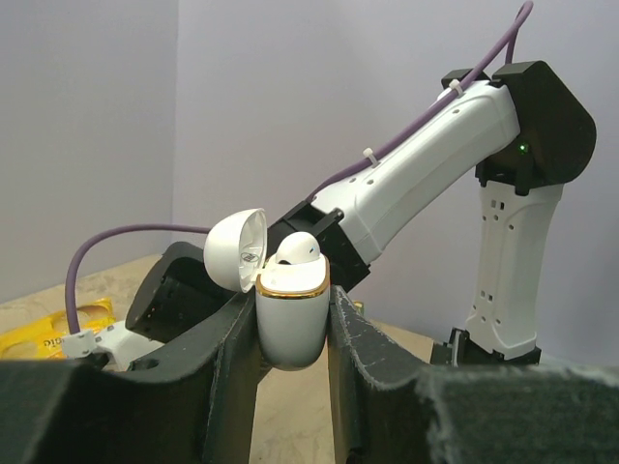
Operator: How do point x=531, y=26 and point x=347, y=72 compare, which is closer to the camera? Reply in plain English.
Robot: Closer: point x=531, y=26
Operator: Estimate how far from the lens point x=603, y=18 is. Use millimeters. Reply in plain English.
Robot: Roughly 575 mm from the viewpoint.
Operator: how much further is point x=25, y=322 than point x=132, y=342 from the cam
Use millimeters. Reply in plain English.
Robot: It's 297 mm farther away.
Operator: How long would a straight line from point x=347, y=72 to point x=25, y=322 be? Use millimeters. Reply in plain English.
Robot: 719 mm or so.
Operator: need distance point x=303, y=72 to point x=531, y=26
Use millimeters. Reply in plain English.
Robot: The distance is about 414 mm.
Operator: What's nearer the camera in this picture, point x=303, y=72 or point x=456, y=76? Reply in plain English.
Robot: That would be point x=456, y=76.
